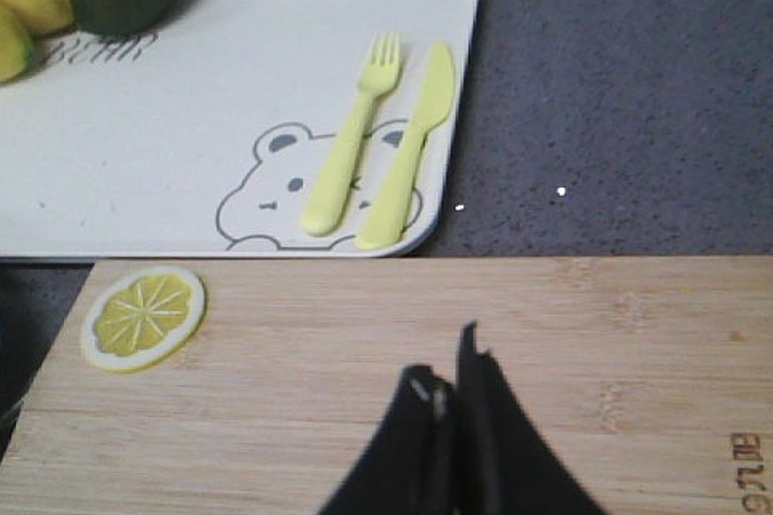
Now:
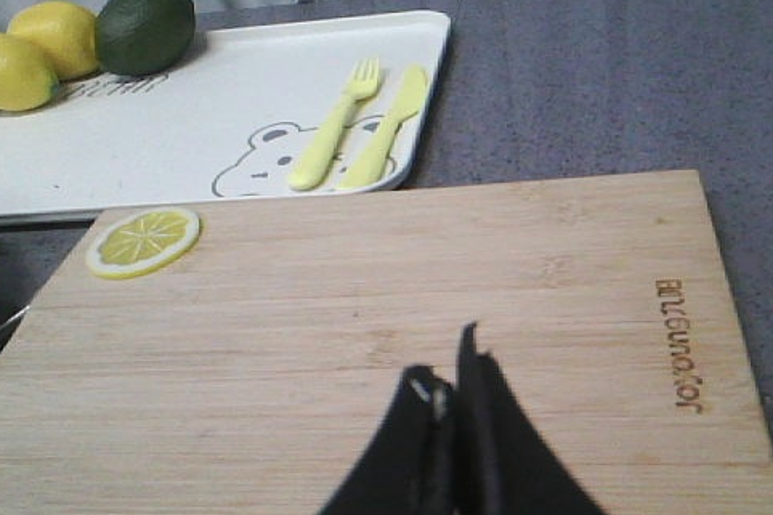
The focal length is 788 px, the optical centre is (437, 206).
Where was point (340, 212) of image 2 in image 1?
[362, 288]
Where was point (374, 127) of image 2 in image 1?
[396, 139]
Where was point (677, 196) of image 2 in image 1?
[754, 298]
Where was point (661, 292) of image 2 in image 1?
[737, 452]
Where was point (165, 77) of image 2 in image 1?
[154, 38]
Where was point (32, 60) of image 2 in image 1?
[0, 25]
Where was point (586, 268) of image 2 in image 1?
[648, 407]
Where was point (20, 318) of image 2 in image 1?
[15, 412]
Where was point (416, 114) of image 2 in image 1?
[444, 122]
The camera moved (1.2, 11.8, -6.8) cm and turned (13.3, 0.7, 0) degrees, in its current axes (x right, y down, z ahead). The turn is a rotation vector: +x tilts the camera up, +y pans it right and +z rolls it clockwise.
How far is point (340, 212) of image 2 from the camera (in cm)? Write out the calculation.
In image 1: (362, 288)
Lens distortion: small
Corrected for the turn = (362, 288) rotated by (-13.3, -0.7, 0) degrees = (348, 481)
Parallax in y = 481 - 212 = 269 px
Pixels from centre = 481 - 206 = 275 px
Depth = (focal length * move down - pixels from centre * move ahead) / parallax = (788 * 11.8 - 275 * (-6.8)) / 269 = (9298.4 - (-1870)) / 269 = 11168.4 / 269 = 41.5 cm
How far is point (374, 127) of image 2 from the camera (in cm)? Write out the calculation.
In image 1: (396, 139)
Lens distortion: small
Corrected for the turn = (396, 139) rotated by (-13.3, -0.7, 0) degrees = (386, 323)
Parallax in y = 323 - 127 = 196 px
Pixels from centre = 323 - 206 = 117 px
Depth = (focal length * move down - pixels from centre * move ahead) / parallax = (788 * 11.8 - 117 * (-6.8)) / 196 = (9298.4 - (-795.6)) / 196 = 10094 / 196 = 51.5 cm
